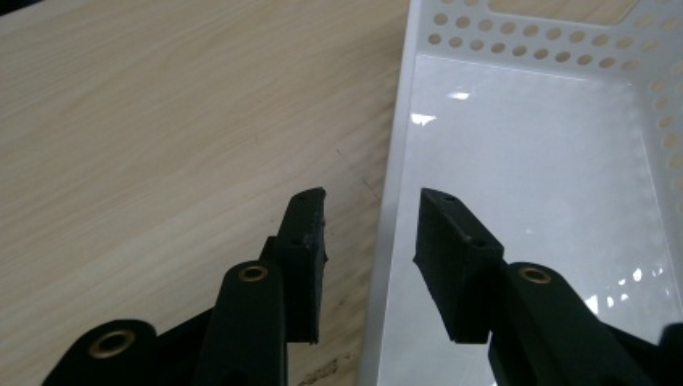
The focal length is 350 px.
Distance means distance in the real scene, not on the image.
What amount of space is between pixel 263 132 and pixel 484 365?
17.8 cm

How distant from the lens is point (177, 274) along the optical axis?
0.185 metres

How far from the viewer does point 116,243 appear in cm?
19.2

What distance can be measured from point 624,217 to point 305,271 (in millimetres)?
210

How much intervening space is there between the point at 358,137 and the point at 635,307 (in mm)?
175

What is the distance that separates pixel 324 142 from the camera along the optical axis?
0.717 ft

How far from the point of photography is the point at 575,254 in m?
0.190

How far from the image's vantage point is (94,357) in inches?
2.07

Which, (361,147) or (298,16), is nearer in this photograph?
(361,147)

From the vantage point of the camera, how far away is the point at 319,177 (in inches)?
8.22

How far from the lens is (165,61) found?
0.246 metres

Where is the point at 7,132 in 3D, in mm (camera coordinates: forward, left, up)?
(222, 214, 39)

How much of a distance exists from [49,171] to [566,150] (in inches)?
12.53

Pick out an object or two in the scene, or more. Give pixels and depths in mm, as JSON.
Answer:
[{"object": "basket", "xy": [522, 176], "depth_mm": 209}]

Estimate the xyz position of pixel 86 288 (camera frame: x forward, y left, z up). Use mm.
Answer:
(183, 135, -50)

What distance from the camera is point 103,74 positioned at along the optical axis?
0.241 metres

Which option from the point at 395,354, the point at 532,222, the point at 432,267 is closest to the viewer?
the point at 432,267

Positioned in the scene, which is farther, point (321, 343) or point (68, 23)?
point (68, 23)
